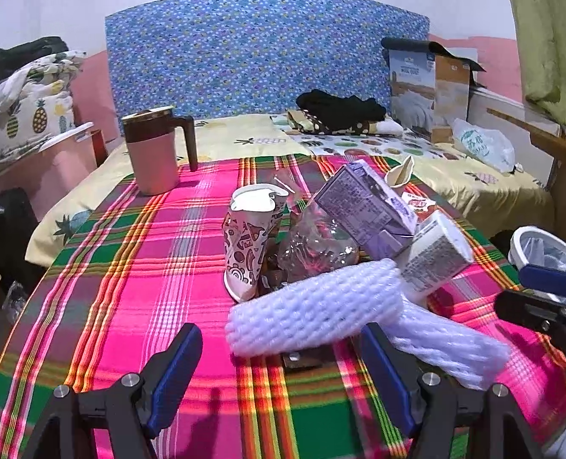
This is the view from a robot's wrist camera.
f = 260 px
**Question:** Compute the depth difference, the point at 294,35 minus the point at 334,320. [cm] Answer in JSON.
**Answer:** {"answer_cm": 101.2}

**Question:** Can you measure the point at 293,112 to the point at 318,321 (cm)? Answer in JSON.
**Answer:** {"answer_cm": 126.5}

**Question:** depth check: the point at 293,112 vs the point at 318,321, which is farther
Answer in JSON.
**Answer:** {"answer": "point at 293,112"}

